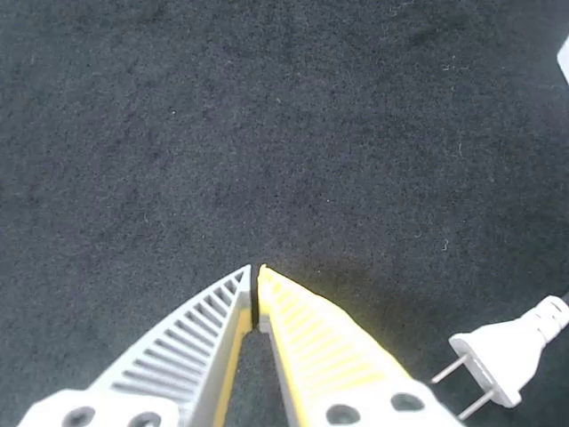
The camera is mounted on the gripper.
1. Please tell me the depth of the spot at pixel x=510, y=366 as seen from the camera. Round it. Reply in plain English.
Its depth is about 13 cm.
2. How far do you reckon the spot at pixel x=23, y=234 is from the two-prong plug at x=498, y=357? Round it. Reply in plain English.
They're about 18 cm apart.
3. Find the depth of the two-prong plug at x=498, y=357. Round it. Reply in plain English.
Its depth is about 13 cm.
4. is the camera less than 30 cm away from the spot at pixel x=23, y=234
Yes.
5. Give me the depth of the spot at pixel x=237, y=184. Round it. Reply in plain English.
Its depth is about 16 cm.
